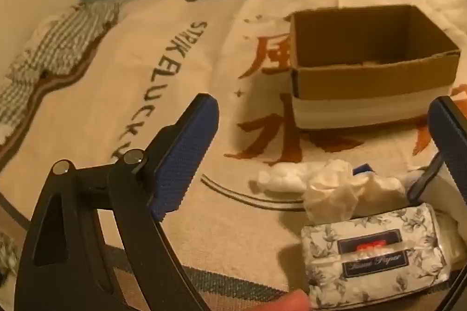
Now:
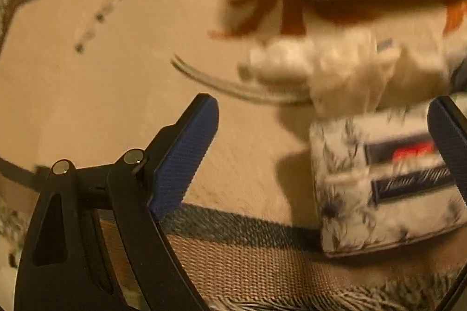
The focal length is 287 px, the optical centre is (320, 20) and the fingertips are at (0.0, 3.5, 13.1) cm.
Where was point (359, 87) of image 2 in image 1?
[337, 203]
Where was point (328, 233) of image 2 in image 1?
[313, 296]
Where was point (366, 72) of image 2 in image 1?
[342, 193]
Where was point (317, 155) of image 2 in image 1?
[306, 246]
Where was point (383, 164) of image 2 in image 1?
[350, 253]
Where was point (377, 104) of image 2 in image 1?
[352, 213]
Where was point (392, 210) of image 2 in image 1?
[356, 282]
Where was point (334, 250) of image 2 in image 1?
[317, 307]
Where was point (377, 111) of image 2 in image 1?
[351, 218]
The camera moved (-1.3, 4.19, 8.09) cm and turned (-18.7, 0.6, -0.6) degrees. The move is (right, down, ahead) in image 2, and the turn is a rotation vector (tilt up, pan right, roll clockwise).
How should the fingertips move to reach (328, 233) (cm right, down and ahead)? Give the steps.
Same point in image 1: (313, 296)
Lens distortion: too large to triangulate
Depth by eye ~ 11.7 cm
Right of the camera ~ 0.4 cm
Down from the camera ~ 10.9 cm
Offset = (right, down, depth) - fingertips = (0.4, 10.9, 11.7) - (0.0, 3.5, 13.1) = (0.4, 7.4, -1.4) cm
Between the fingers? no
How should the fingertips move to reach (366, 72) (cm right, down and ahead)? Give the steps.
Same point in image 1: (342, 193)
Lens distortion: too large to triangulate
Depth by eye ~ 17.8 cm
Right of the camera = (x - centre x) * depth / focal length = (366 - 320) * 17.8 / 287 = 2.9 cm
Down from the camera = (y - centre y) * depth / focal length = (72 - 20) * 17.8 / 287 = 3.2 cm
Offset = (right, down, depth) - fingertips = (2.9, 3.2, 17.8) - (0.0, 3.5, 13.1) = (2.9, -0.3, 4.7) cm
Between the fingers? no
